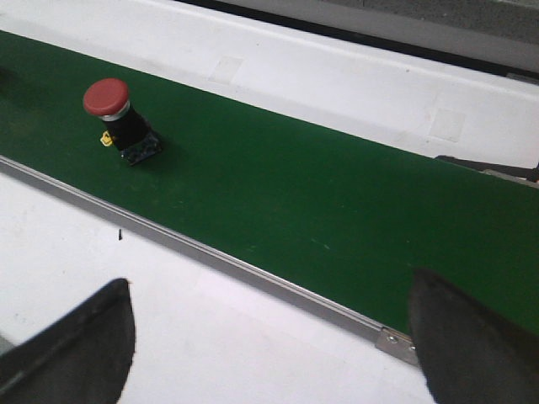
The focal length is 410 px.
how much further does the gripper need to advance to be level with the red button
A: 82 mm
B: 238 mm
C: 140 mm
B: 238 mm
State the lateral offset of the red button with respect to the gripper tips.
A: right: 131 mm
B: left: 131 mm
B: left: 131 mm
